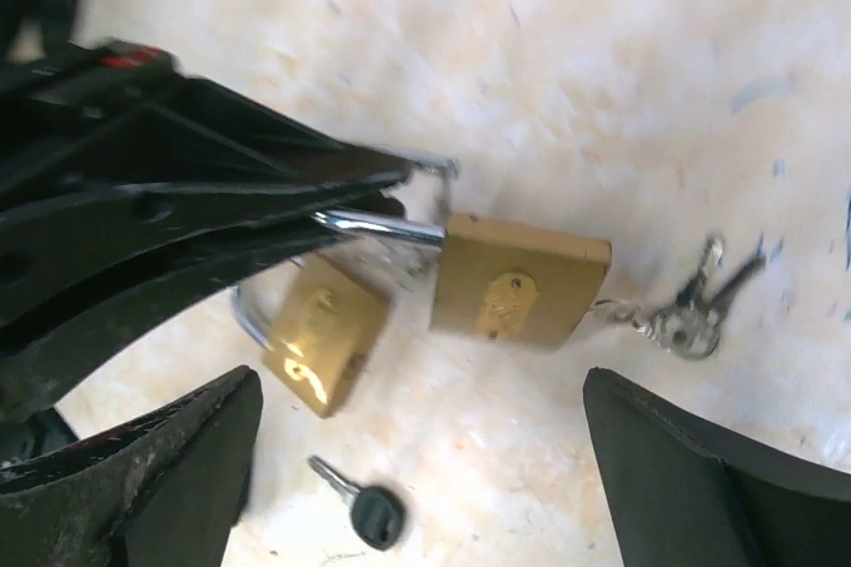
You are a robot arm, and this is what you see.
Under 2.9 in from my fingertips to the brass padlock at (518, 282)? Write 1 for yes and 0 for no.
1
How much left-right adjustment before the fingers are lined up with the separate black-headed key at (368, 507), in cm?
left 3.1 cm
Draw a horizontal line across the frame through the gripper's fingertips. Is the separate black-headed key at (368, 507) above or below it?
below
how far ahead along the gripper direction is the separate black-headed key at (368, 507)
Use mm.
11 mm
